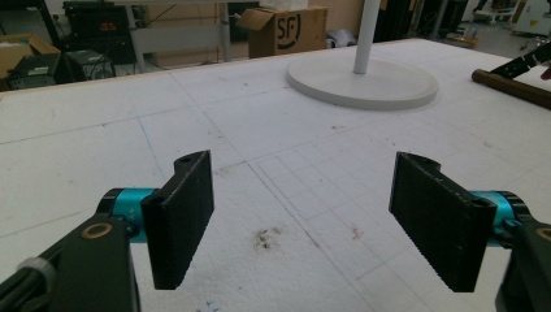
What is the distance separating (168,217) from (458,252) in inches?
2.88

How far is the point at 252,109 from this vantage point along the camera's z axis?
0.317 m

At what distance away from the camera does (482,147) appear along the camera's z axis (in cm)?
26.3

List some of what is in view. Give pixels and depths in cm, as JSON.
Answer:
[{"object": "ladle handle", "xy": [512, 89], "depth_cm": 37.5}]

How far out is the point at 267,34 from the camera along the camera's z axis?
5.705 ft

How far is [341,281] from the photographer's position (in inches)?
5.75

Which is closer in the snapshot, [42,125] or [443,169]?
[443,169]

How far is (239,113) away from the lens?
308 mm

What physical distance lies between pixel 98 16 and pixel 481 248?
274.6 cm

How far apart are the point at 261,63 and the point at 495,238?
43.7cm

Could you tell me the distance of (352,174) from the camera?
0.222m

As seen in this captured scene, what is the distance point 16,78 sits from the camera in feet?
3.882

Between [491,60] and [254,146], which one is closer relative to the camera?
[254,146]

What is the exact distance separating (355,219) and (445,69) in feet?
1.361

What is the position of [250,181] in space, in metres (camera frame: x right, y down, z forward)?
(-0.018, 0.020, 0.213)

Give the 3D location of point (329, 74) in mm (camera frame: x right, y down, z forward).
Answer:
(76, -111, 390)

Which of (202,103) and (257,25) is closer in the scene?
(202,103)

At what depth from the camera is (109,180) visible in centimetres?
21.0
